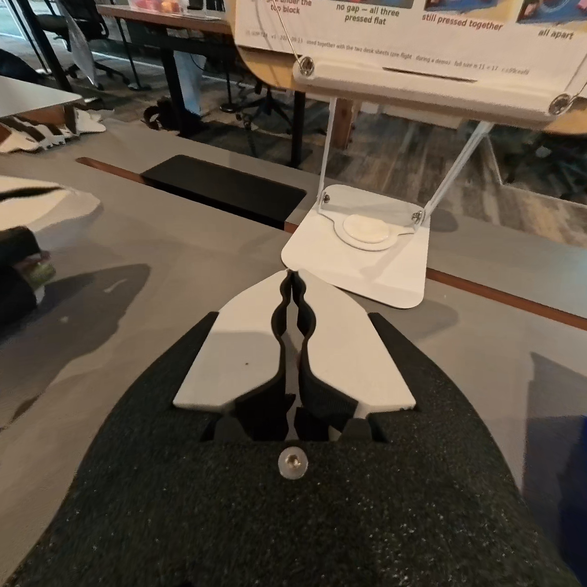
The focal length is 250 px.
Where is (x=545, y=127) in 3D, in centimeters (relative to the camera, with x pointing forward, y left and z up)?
(20.2, -20.7, 13.7)

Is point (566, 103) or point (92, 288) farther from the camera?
point (92, 288)

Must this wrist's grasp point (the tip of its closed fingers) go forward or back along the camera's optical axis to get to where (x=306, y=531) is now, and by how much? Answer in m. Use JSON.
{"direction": "back", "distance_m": 0.102}

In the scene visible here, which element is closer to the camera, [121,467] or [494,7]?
[121,467]

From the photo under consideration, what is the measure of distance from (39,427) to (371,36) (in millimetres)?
376

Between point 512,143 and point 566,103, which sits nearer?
point 566,103

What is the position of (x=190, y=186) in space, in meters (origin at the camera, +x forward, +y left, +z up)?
(0.382, 0.159, 0.165)

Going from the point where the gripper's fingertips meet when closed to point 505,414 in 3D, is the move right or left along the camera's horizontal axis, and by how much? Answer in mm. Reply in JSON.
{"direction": "right", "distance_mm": 172}

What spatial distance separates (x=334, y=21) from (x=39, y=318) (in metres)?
0.353

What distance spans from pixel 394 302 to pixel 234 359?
0.738 feet

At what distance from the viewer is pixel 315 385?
0.068m

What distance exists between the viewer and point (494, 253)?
33.5cm

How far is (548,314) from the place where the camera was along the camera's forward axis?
0.896 feet

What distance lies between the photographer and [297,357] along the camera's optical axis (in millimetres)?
218

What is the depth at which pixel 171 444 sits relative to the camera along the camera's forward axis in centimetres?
5.5

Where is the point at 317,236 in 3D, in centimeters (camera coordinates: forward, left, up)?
(32.3, -3.1, 7.5)

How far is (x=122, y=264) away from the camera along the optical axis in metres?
0.271

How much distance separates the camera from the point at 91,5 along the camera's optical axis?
8.209ft

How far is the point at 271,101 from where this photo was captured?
7.711ft

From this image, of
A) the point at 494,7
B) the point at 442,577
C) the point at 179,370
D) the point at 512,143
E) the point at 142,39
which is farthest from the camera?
the point at 512,143

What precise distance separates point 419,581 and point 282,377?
1.77 inches

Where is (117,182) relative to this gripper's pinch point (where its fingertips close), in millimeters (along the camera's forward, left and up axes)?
(234, 268, 158)

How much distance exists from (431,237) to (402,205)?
74mm

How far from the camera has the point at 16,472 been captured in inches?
6.04

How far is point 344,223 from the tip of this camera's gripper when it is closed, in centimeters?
22.3

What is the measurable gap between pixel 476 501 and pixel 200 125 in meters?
2.887

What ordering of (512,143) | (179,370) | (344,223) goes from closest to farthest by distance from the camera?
(179,370), (344,223), (512,143)
